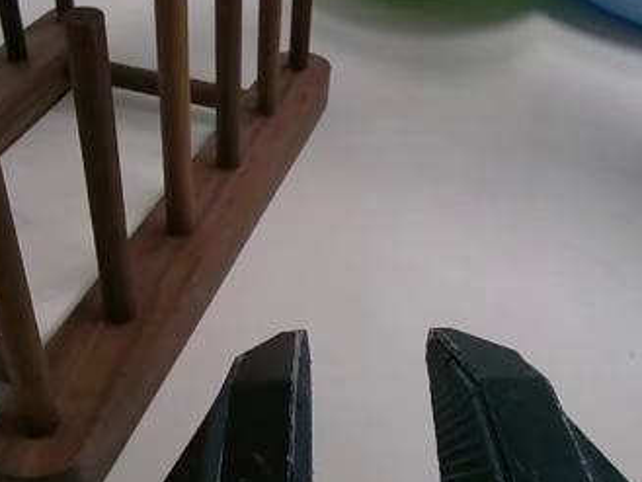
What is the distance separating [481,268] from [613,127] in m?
0.118

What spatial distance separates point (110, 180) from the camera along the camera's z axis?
0.172m

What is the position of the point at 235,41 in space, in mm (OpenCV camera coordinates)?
(-25, -57, 226)

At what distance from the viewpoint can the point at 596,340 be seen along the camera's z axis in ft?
0.748

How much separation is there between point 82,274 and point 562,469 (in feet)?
0.621

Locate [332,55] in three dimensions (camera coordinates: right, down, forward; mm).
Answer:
(5, -83, 353)

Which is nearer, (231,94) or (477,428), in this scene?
(477,428)

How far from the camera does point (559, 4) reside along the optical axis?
417 mm

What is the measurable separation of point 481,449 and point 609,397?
15.3cm

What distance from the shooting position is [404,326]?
22.6 cm

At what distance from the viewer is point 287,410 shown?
73 millimetres

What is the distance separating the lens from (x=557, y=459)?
0.069 meters

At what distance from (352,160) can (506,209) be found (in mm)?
59

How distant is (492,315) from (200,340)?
87mm

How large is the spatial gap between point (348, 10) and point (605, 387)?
0.243 metres

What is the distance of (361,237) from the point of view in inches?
10.10

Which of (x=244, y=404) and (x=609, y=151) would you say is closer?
(x=244, y=404)

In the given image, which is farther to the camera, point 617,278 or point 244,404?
point 617,278

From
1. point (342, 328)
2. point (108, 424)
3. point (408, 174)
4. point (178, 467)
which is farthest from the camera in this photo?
point (408, 174)

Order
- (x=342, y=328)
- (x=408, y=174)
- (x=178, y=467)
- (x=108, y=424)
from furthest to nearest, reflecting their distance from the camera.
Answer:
(x=408, y=174) > (x=342, y=328) > (x=108, y=424) > (x=178, y=467)

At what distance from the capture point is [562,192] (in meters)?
0.285

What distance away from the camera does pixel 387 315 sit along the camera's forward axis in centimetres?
22.9

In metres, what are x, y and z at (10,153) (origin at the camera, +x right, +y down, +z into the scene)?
(-0.113, -0.032, 0.279)
